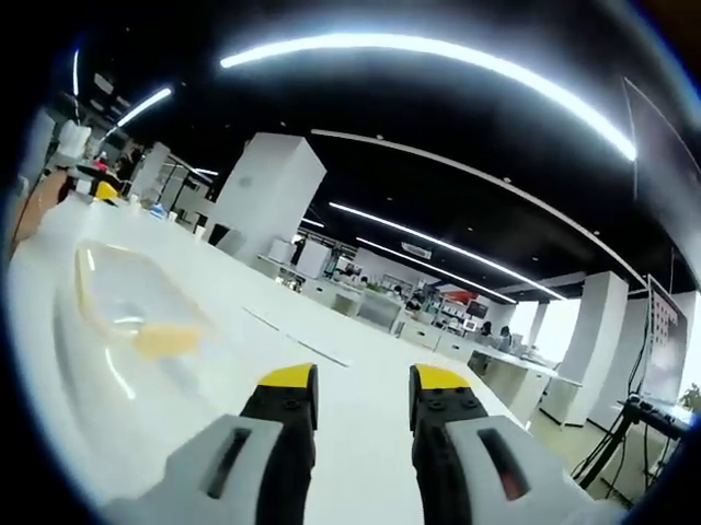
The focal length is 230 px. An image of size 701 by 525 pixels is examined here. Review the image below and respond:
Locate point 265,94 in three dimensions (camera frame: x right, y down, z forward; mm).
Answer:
(-1335, -2342, 2274)

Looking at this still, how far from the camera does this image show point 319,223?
5066mm

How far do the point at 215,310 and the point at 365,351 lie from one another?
0.403 m

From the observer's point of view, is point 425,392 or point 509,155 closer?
point 425,392

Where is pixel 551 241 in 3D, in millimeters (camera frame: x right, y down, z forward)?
(3053, -420, 2839)

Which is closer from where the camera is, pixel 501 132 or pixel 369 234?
pixel 501 132

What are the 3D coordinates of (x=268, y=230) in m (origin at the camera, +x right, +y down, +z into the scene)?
(-1.350, -0.521, 3.064)

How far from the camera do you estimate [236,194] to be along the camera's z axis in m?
2.944

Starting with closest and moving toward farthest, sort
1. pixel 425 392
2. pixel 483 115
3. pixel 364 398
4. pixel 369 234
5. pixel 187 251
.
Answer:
pixel 425 392 → pixel 364 398 → pixel 187 251 → pixel 483 115 → pixel 369 234

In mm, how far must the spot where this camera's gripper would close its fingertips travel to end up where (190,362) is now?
238

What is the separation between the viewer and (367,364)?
0.504 metres

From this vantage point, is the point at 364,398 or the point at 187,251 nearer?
the point at 364,398

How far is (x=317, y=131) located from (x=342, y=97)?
0.849m

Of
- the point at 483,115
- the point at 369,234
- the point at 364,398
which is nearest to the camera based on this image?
the point at 364,398

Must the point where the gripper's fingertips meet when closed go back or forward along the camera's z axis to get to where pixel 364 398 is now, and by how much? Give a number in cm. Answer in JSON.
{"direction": "forward", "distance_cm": 20.1}

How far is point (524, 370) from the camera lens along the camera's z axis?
208.2 centimetres

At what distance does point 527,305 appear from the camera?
176.13 inches

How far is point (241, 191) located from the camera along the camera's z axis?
2931 millimetres

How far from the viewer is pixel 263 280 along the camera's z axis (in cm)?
104.1

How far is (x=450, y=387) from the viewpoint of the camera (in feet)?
0.266

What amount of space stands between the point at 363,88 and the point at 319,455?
272.2 cm

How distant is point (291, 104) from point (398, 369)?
3256mm

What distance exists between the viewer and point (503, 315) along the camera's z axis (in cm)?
454.7

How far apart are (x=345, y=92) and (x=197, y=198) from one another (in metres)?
4.112

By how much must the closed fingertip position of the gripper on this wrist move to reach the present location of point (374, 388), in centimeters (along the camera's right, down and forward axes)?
(0.7, 16.9, 25.5)

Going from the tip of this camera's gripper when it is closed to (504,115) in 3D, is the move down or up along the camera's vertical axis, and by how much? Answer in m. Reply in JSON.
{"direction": "up", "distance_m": 1.473}

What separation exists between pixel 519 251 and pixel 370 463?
4515 millimetres
